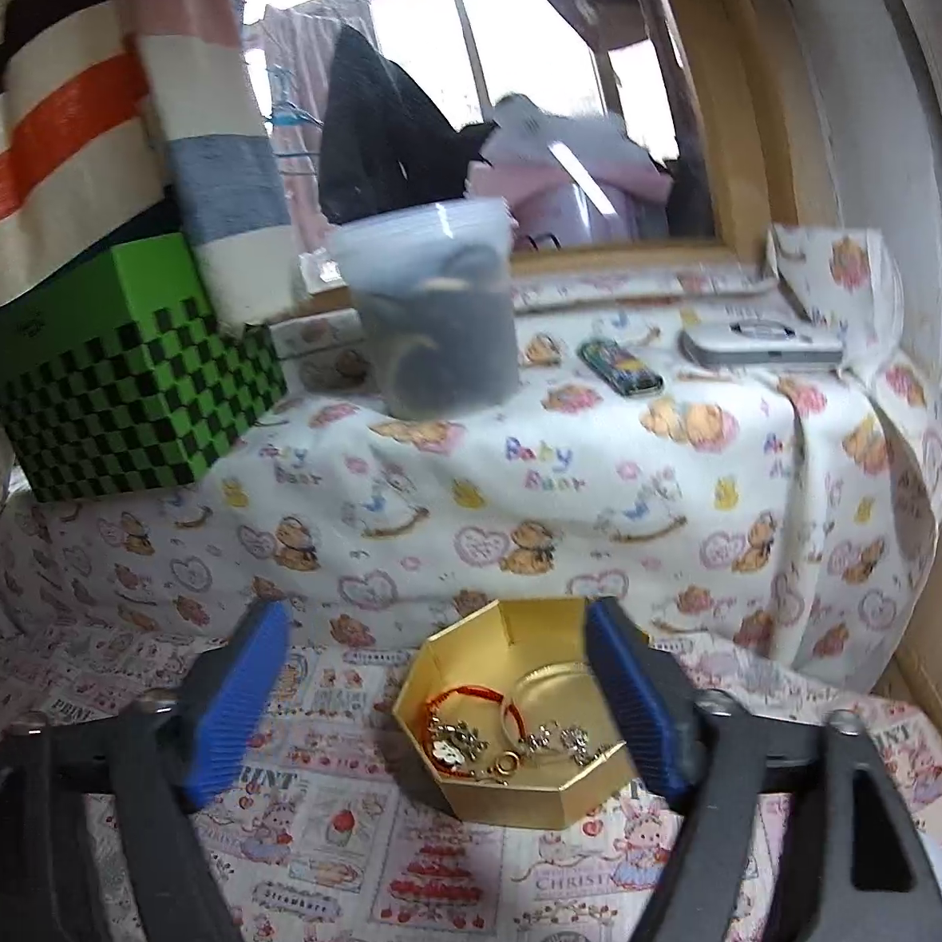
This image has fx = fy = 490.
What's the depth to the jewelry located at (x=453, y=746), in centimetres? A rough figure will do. 22 centimetres from the camera.
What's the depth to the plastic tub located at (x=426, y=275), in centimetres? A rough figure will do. 21 centimetres from the camera.
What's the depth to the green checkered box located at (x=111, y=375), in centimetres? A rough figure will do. 21 centimetres from the camera.
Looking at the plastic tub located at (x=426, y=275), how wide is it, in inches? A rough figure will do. Approximately 3 inches.
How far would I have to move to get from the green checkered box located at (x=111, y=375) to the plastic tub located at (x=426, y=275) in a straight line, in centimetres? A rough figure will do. About 17 centimetres apart.
